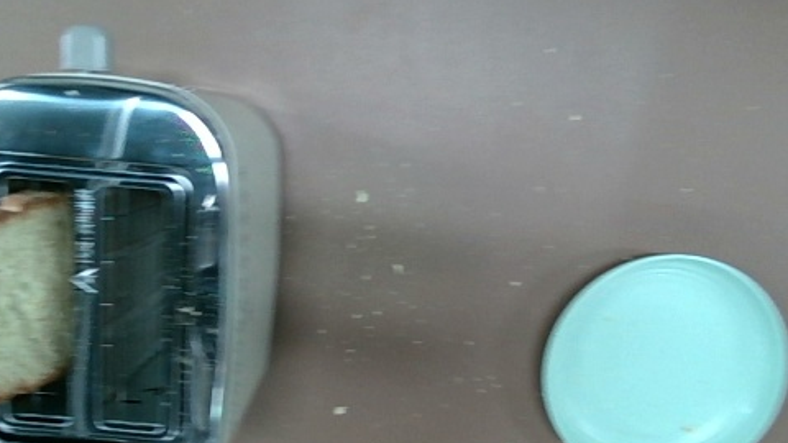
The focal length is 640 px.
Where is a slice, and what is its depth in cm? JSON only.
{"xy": [2, 299], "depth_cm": 31.7}
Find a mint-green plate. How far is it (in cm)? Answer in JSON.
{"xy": [667, 369], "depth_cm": 53.5}
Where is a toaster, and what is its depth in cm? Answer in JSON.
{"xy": [166, 168], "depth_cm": 33.2}
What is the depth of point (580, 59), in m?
0.498
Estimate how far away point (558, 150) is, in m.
0.510
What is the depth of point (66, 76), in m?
0.329
